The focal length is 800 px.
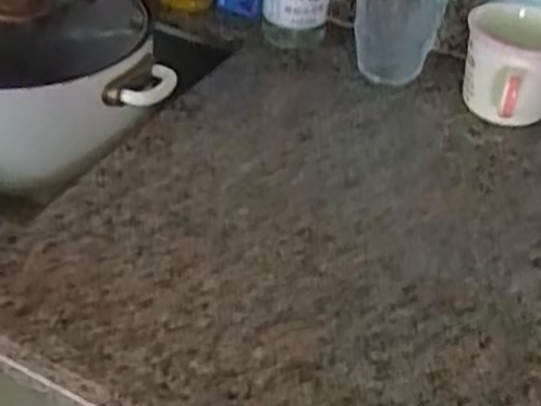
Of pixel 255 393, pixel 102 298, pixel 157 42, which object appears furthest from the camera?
pixel 157 42

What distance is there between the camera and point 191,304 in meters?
0.542

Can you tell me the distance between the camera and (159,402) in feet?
1.577

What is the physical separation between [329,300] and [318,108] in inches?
9.69

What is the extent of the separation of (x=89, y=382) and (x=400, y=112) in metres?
0.391

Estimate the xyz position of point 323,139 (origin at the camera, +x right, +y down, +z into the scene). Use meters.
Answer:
(0.046, -0.055, 0.700)

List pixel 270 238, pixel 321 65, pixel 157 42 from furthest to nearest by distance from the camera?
pixel 157 42, pixel 321 65, pixel 270 238

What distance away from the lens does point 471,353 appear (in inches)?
20.71

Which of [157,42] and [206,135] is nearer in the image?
[206,135]

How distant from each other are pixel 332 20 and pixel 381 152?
194mm

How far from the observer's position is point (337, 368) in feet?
1.680

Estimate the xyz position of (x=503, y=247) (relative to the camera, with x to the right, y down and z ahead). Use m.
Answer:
(0.175, 0.034, 0.606)

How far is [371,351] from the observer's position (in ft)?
1.713

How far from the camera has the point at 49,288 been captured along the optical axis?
53.5 centimetres

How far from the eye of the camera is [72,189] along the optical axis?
0.630 meters

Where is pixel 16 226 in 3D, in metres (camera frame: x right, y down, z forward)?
(-0.192, 0.018, 0.594)

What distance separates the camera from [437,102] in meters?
0.728

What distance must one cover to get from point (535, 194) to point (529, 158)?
0.046m

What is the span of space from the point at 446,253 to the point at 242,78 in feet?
0.950

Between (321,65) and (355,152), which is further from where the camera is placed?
(321,65)

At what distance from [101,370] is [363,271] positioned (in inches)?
7.79

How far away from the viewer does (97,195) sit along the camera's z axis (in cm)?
60.6

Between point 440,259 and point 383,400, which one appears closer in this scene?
point 383,400
